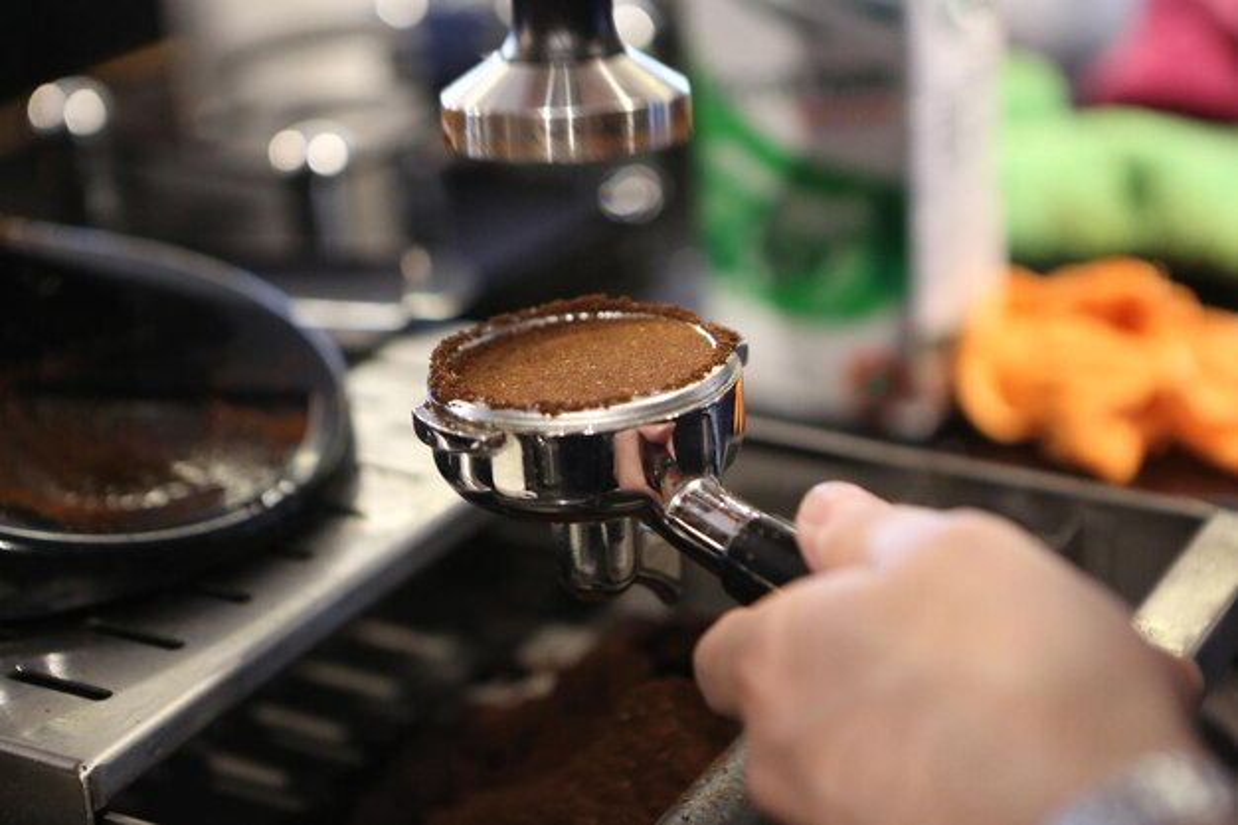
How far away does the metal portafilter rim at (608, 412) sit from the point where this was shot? It's 50.6 centimetres away.
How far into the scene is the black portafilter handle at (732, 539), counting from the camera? Somewhere near 51.0 centimetres.
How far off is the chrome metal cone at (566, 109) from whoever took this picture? About 53.3 centimetres.
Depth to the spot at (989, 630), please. Roughly 45.3 centimetres from the viewpoint.
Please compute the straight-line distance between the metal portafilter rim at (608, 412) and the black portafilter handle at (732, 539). About 4.0 centimetres, straight-line.
